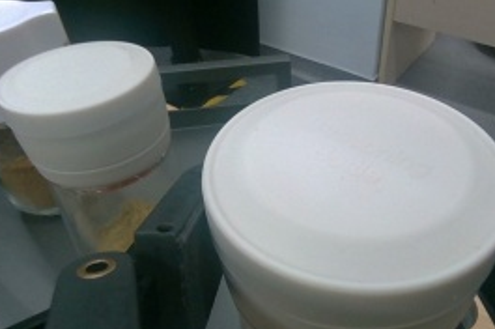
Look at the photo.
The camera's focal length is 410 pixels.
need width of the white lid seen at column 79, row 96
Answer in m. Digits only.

0.050

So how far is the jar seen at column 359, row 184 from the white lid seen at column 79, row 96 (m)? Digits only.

0.111

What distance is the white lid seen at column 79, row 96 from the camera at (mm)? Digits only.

137

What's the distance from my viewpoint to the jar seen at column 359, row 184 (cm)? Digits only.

7.3

